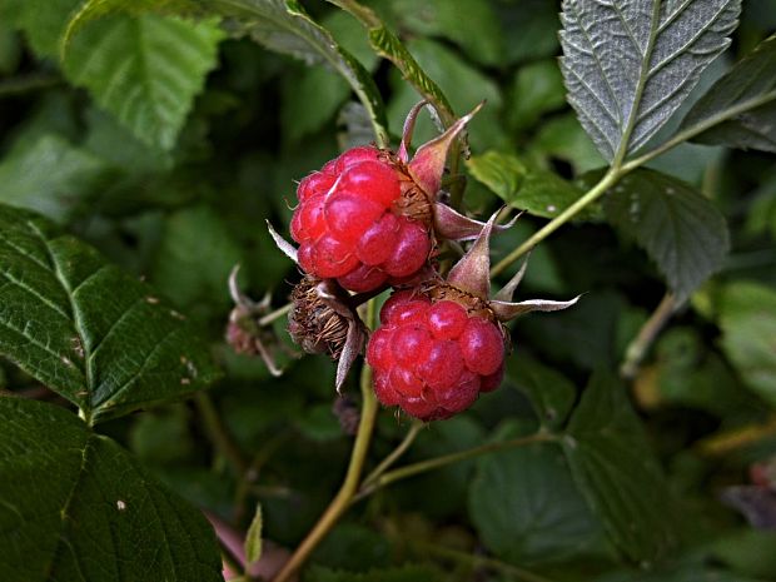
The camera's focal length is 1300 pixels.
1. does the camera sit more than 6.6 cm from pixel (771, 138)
yes
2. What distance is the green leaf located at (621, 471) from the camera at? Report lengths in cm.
about 19.1 cm
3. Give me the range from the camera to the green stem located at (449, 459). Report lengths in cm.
about 18.0 cm
